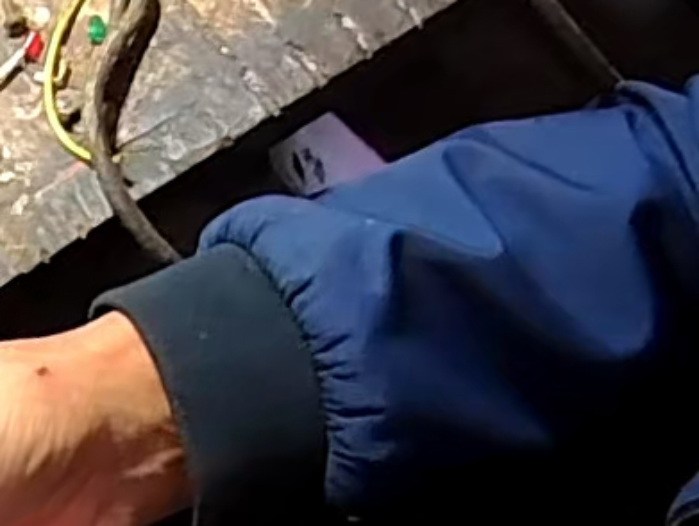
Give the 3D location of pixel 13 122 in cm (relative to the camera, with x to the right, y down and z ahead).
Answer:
(-11.1, -4.6, 33.2)

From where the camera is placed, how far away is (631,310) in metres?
0.36

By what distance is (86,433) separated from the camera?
10.40 inches

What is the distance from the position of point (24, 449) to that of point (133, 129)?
12.2cm

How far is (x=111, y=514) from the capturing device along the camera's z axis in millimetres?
282

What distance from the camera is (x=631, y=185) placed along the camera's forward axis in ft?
1.17

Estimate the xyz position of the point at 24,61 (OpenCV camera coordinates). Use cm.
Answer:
(-11.2, -6.9, 34.3)

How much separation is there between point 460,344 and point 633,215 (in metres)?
0.08

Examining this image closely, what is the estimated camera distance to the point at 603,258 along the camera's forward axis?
0.36 m

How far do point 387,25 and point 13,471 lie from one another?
0.631 feet

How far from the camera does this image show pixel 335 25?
35.2cm

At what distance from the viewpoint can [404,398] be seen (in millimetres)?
309

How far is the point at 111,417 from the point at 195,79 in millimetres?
124

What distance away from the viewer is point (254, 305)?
300 mm

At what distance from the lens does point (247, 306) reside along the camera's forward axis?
299mm

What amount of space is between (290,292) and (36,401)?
0.08m

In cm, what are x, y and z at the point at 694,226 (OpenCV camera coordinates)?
(11.4, -1.3, 36.9)
